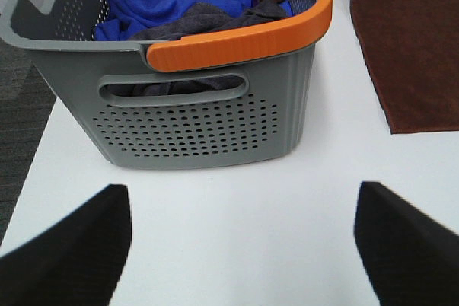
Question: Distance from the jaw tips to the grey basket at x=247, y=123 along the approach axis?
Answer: Close to 22.8 centimeters.

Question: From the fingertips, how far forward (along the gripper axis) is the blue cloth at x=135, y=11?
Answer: About 37.9 centimeters.

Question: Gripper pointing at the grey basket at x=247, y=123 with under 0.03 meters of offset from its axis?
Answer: No

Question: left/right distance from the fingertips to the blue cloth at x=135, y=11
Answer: About 12.6 centimeters to the left.

